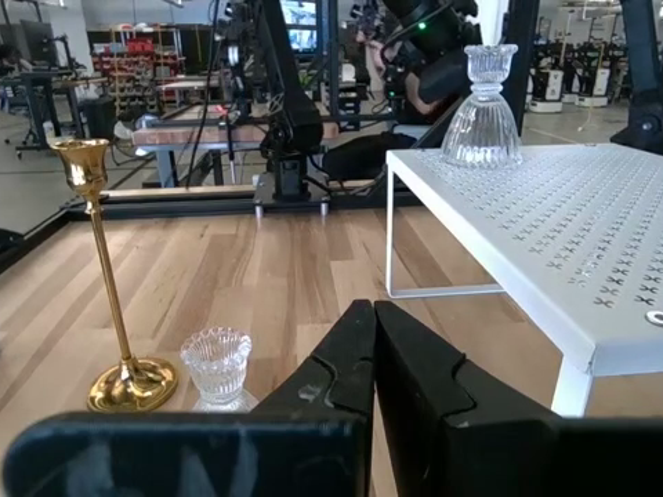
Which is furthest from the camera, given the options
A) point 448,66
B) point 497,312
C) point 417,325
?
point 448,66

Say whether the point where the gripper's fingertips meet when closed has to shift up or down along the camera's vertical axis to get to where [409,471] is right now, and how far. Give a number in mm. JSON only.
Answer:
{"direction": "down", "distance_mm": 17}

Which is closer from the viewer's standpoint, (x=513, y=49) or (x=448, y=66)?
(x=513, y=49)

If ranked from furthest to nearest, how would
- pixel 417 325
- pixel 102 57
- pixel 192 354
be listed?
pixel 102 57
pixel 192 354
pixel 417 325

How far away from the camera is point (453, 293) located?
1.625 ft

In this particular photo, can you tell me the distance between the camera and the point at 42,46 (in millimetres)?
3497

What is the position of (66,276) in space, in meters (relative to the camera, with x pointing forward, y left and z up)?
(0.554, 0.330, -0.035)

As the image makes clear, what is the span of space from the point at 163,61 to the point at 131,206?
329.1cm

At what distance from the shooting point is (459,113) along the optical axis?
1.251ft

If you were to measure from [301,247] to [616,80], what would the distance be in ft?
12.971

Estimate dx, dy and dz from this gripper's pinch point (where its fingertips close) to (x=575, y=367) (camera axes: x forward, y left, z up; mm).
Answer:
(42, -73, -21)

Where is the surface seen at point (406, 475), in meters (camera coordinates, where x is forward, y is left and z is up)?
(0.075, -0.013, -0.039)

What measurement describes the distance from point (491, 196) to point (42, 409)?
0.364m

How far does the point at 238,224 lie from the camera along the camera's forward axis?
726 mm

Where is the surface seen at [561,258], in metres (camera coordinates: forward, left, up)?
(0.195, -0.101, -0.005)

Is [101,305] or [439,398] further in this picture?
[101,305]

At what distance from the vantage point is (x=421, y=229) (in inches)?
26.72

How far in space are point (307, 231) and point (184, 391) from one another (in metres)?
0.369

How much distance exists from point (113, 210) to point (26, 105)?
3763mm

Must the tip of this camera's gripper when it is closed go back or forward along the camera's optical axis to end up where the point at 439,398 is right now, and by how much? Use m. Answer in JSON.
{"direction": "back", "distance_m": 0.047}

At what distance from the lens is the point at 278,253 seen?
61.4cm

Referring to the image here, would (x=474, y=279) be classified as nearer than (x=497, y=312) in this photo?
No

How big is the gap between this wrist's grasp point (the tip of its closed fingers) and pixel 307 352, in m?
0.301

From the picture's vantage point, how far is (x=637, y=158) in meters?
0.397

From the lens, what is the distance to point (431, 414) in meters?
0.062

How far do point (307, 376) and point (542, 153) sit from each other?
1.357 feet

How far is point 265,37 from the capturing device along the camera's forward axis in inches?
26.87
